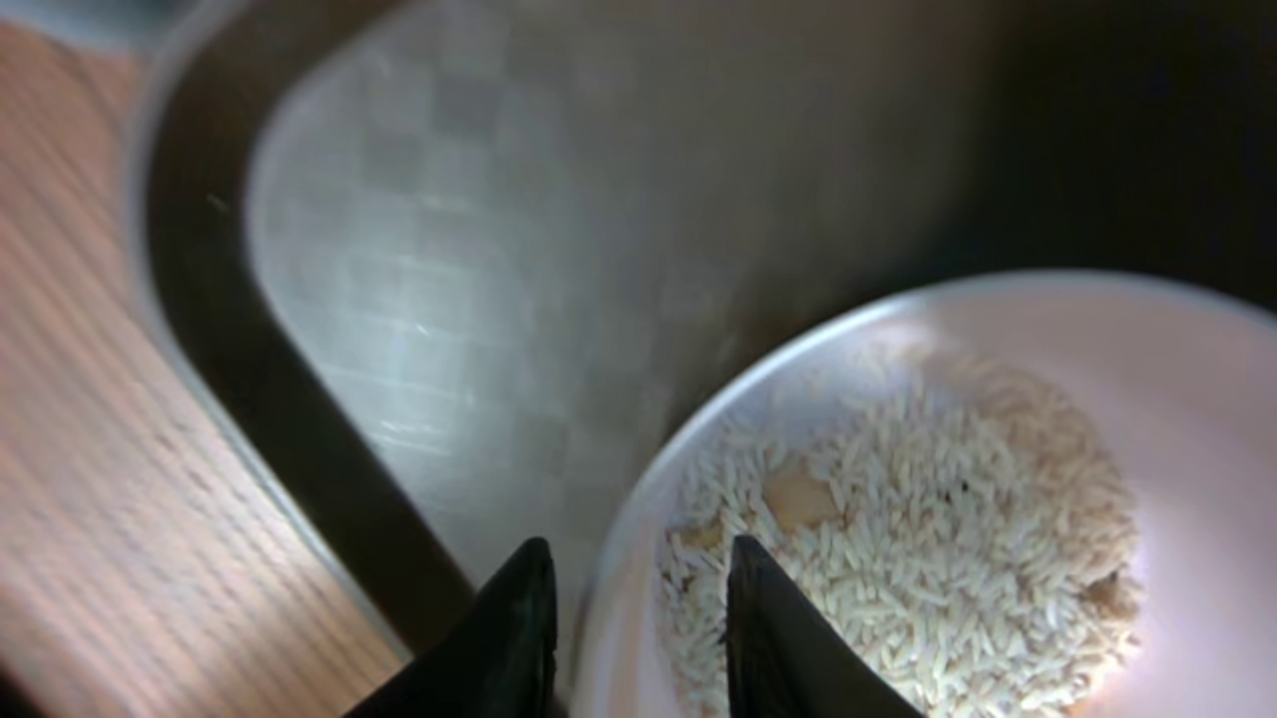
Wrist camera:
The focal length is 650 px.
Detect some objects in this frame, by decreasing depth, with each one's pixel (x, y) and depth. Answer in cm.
1. dark gray tray: [447, 276], 12.8 cm
2. rice-coated food: [970, 535], 12.0 cm

